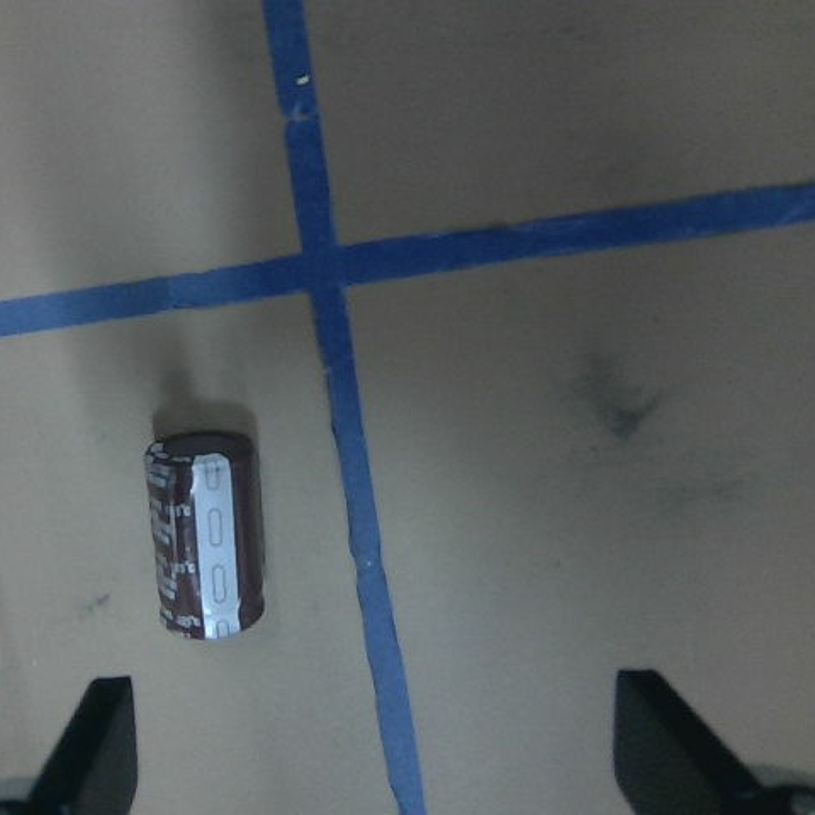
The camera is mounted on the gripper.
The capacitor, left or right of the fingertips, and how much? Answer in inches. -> 1.6 inches left
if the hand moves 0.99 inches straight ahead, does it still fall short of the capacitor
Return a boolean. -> True
